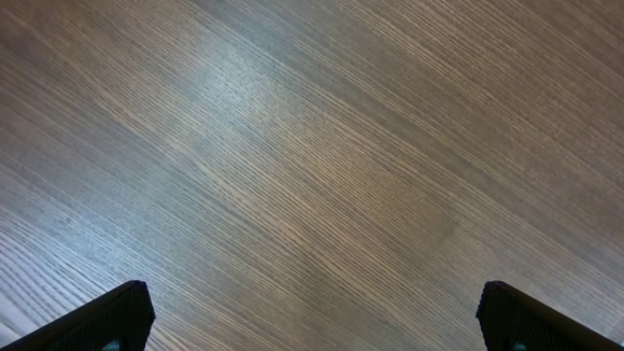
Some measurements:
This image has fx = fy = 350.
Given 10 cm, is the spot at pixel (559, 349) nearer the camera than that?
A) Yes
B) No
A
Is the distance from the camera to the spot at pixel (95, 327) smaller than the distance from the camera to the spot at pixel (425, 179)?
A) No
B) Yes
B
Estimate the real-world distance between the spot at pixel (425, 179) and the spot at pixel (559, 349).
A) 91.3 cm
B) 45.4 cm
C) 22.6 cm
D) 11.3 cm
C
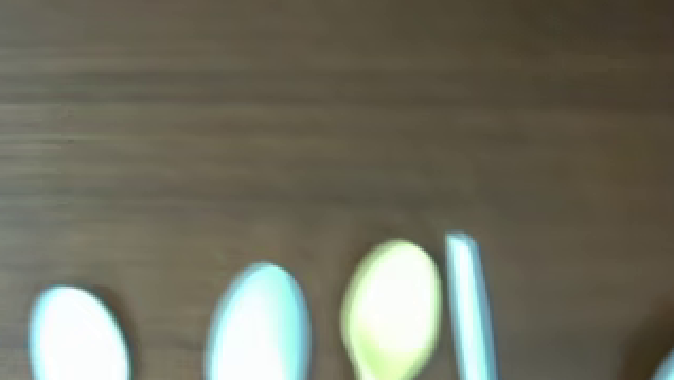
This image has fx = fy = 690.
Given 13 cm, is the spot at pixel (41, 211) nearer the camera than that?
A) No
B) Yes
A
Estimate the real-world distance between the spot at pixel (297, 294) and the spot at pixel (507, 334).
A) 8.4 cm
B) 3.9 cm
A
